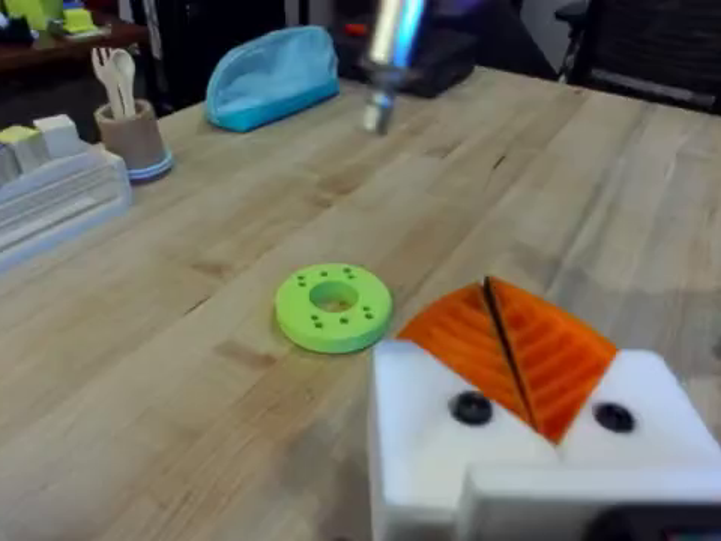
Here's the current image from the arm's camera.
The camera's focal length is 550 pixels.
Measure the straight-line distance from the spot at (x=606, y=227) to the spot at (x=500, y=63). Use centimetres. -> 152.0 cm
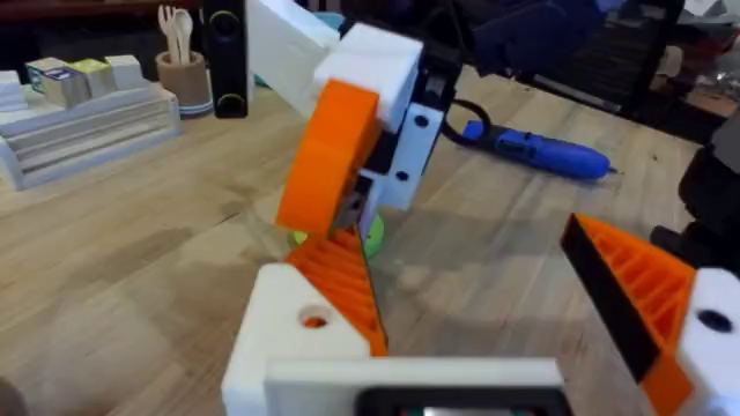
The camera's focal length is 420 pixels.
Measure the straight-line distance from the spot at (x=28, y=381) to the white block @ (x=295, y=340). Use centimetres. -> 27.6 cm
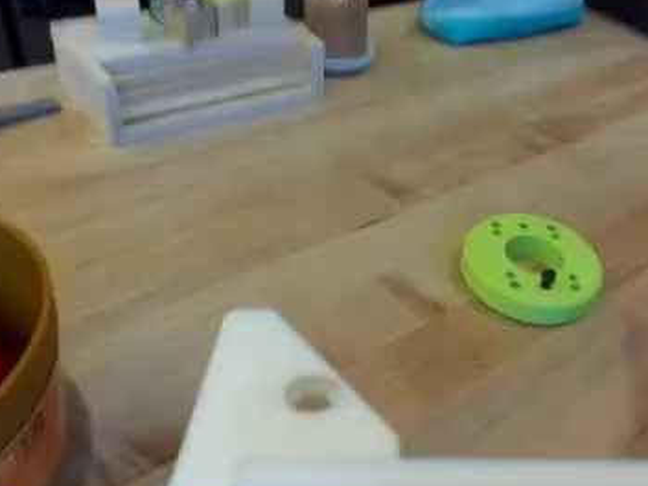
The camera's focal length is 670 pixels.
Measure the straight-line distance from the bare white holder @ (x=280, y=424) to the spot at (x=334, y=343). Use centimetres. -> 27.1 cm
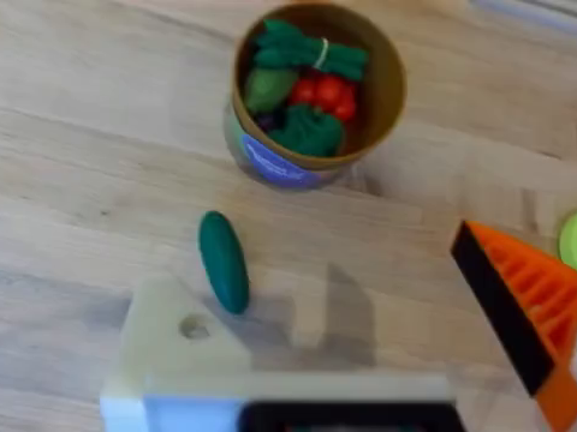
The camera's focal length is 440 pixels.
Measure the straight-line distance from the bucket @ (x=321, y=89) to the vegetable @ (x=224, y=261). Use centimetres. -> 16.5 cm
